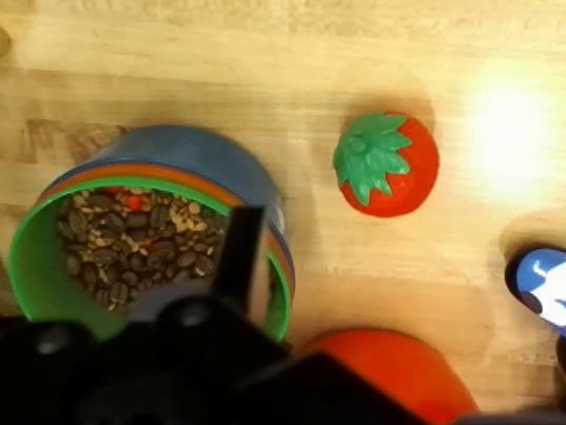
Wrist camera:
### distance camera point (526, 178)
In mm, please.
~342 mm

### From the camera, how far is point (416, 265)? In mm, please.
~383 mm

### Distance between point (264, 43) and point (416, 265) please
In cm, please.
~13.7 cm

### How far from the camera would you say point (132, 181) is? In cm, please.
~30.0 cm

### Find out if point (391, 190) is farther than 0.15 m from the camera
yep

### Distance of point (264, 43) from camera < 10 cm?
nope

